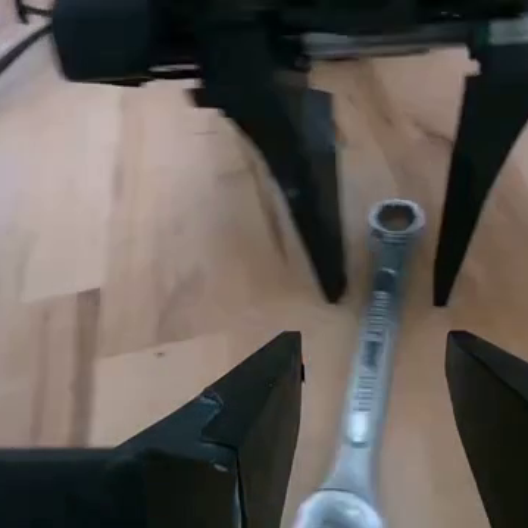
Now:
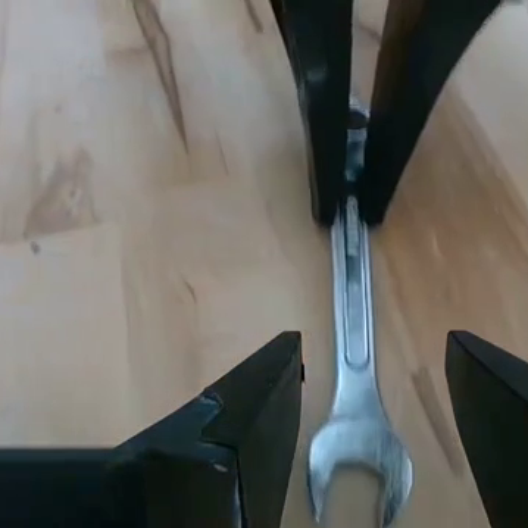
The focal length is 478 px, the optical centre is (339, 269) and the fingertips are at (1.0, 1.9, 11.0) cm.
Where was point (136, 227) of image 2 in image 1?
[242, 337]
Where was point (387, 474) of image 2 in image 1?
out of view
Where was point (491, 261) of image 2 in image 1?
out of view
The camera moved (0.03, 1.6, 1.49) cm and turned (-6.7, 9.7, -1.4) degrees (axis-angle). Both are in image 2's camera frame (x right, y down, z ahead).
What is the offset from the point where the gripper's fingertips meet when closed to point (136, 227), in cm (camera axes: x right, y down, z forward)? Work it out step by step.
Same point in image 1: (242, 337)
Lens distortion: small
Corrected for the turn = (242, 337) rotated by (6.7, -9.7, 1.4) degrees = (154, 279)
Parallax in y = 279 - 227 = 52 px
Pixels from centre = 279 - 269 = 10 px
Depth = (focal length · move down - pixels from centre · move ahead) / parallax = (478 · 1.6 - 10 · 1.49) / 52 = (764.8 - 14.9) / 52 = 749.9 / 52 = 14.4 cm
Right of the camera = (x - centre x) · depth / focal length = (136 - 339) · 14.4 / 478 = -6.1 cm
Down from the camera = (y - centre y) · depth / focal length = (227 - 269) · 14.4 / 478 = -1.3 cm
Offset = (right, down, depth) - fingertips = (-6.1, -1.3, 14.4) - (1.0, 1.9, 11.0) = (-7.1, -3.2, 3.4) cm
Is that point where the fingertips would close? no
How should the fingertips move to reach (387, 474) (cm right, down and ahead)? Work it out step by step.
Same point in image 1: out of view, so can't triangulate
Depth ≈ 11.4 cm
Right of the camera = (x - centre x) · depth / focal length = (387 - 339) · 11.4 / 478 = 1.1 cm
Down from the camera = (y - centre y) · depth / focal length = (474 - 269) · 11.4 / 478 = 4.9 cm
Offset = (right, down, depth) - fingertips = (1.1, 4.9, 11.4) - (1.0, 1.9, 11.0) = (0.1, 3.0, 0.4) cm
Is that point where the fingertips would close? no
